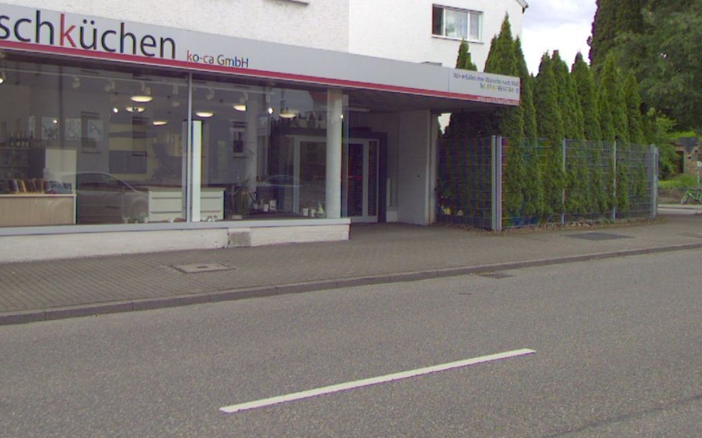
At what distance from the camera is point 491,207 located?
55.3 ft

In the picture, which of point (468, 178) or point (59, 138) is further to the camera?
point (468, 178)

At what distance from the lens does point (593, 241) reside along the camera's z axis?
1473cm

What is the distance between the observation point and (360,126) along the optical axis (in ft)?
58.7

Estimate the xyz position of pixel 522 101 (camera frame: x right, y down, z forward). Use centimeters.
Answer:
(406, -275, 1747)

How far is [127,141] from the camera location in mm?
19534

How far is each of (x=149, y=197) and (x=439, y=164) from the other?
8280 millimetres

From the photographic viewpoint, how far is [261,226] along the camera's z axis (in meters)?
12.4

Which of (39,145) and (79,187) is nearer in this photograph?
(39,145)

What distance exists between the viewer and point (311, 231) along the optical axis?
13.2 m

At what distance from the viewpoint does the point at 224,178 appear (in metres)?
16.0

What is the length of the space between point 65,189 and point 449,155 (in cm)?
961

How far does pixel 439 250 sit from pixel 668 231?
23.8 feet

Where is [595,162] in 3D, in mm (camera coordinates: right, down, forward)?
(6372, -1510, 19659)

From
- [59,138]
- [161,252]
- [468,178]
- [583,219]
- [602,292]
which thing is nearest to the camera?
[602,292]

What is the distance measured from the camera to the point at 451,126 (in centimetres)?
1770

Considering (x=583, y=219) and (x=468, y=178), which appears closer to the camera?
(x=468, y=178)

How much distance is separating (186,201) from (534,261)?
5866 millimetres

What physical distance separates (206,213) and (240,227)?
2.14 feet

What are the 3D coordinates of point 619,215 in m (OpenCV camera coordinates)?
(7.28, -0.15, 20.63)

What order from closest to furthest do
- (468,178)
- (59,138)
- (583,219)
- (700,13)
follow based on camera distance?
(59,138)
(468,178)
(583,219)
(700,13)

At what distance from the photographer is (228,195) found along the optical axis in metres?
15.1

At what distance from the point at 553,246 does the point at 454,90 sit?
3655 millimetres
